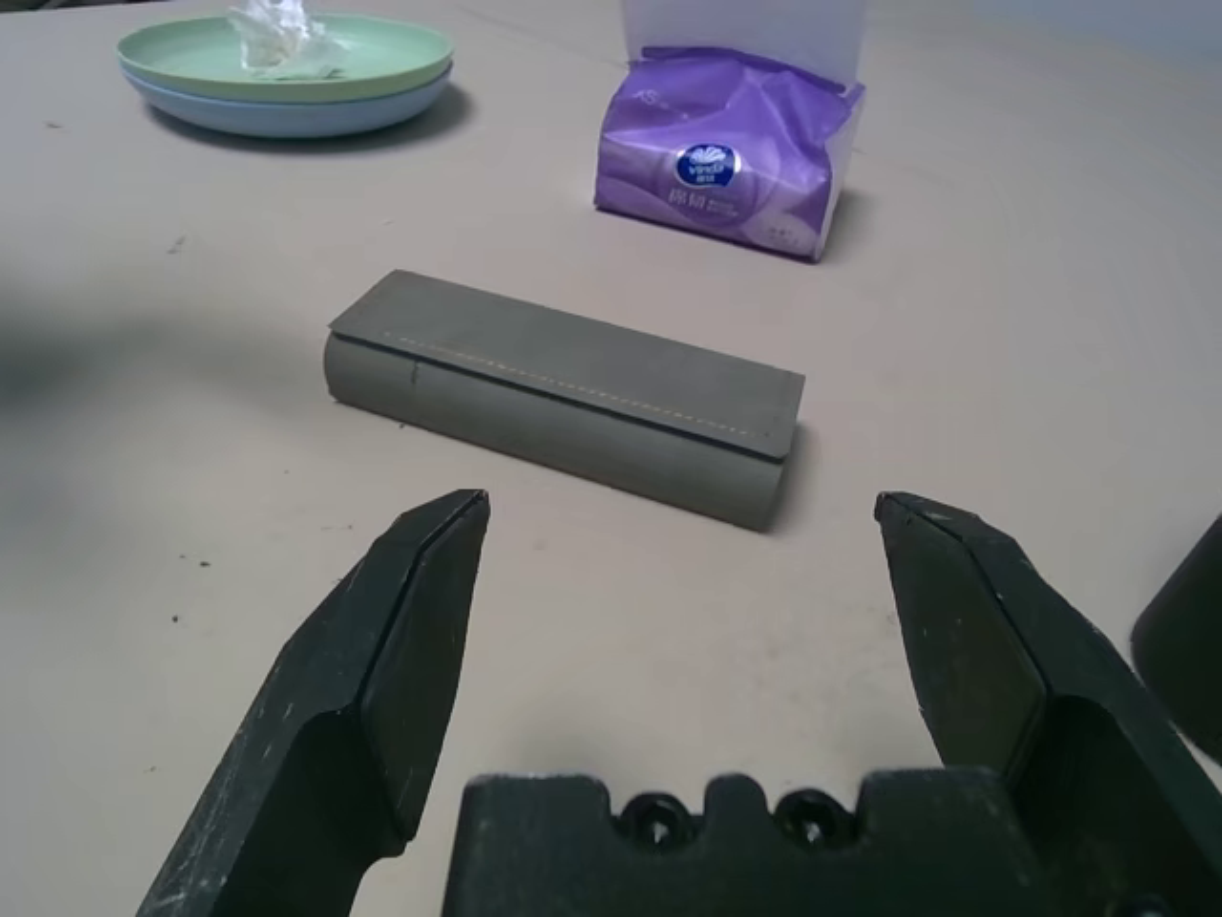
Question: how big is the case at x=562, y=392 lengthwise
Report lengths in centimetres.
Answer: Around 14.8 cm

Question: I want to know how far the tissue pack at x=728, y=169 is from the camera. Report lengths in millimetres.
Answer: Around 349 mm

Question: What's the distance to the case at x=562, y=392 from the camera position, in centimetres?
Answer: Around 22.8 cm

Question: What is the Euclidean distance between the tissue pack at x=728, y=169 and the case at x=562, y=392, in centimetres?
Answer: Around 18.0 cm

